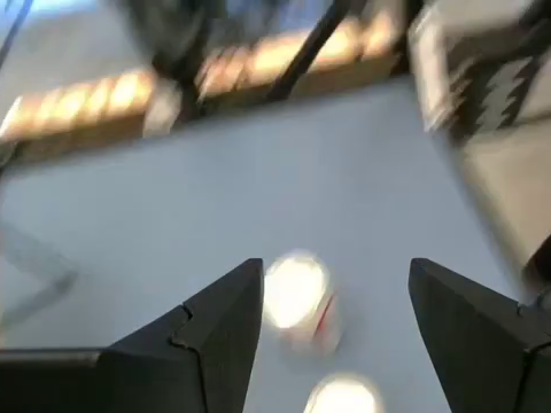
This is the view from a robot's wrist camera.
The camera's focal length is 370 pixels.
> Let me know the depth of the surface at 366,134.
around 0.615 m
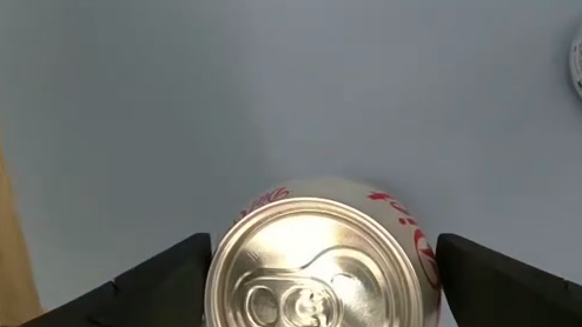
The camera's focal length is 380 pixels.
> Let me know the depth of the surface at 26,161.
around 0.263 m
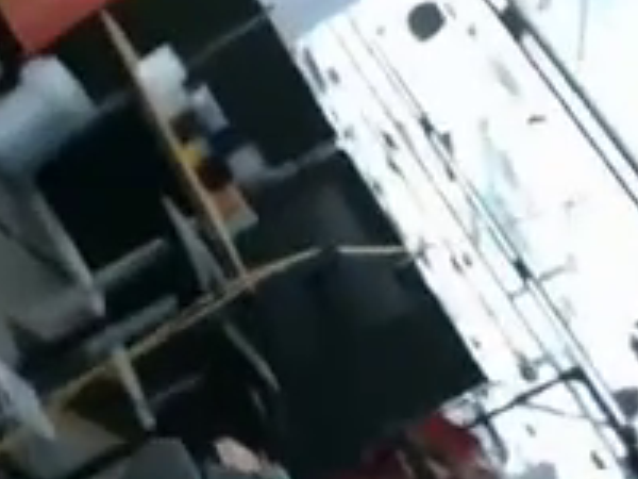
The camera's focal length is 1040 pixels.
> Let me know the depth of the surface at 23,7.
around 4.923 m
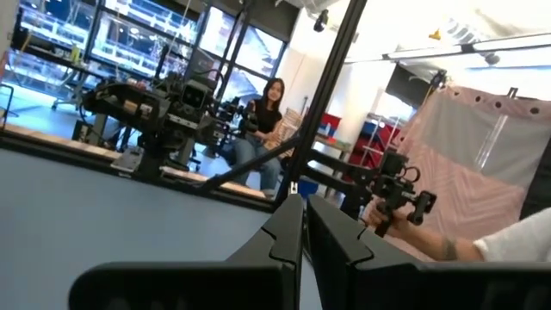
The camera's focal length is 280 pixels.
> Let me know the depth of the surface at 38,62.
around 3.074 m
